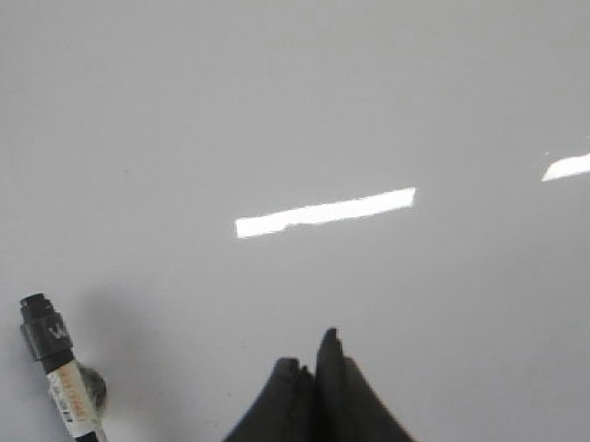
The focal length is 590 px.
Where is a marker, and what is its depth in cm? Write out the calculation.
Pixel: (78, 389)
Opposite edges: (61, 414), (105, 394)
Size in the image = sqrt((105 - 61)^2 + (414 - 394)^2) = 48 px
Physical size ≈ 2.6 cm
Depth = focal length * physical size / size in the image = 590 * 2.6 / 48 = 32.0 cm
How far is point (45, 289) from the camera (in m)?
0.35
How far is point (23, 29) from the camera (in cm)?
34.6
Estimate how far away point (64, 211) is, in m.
0.35
